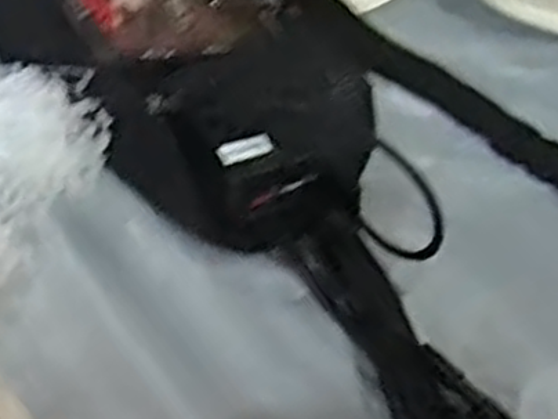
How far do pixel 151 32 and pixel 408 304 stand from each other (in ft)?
0.62

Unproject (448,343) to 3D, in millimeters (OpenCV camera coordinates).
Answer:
(80, 64, 486)

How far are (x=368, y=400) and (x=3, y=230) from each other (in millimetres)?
197

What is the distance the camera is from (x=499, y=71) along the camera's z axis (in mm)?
616

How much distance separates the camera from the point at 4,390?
0.42m

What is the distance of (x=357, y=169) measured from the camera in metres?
0.51

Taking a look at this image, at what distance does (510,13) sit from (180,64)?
0.22 metres

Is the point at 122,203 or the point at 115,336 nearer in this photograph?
the point at 115,336

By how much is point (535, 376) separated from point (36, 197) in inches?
10.19

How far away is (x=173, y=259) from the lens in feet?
1.60

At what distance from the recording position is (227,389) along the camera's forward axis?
45.2 centimetres

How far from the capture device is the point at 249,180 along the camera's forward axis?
490 millimetres

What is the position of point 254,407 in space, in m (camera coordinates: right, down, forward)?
(-0.012, 0.090, 0.450)

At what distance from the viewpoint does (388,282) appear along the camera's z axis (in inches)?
19.55

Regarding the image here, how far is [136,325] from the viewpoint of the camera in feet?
1.51

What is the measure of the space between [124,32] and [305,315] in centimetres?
16.8

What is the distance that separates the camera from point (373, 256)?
499 mm

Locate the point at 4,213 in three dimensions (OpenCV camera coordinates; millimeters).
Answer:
(-140, 2, 483)

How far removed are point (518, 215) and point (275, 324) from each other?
15.6 cm
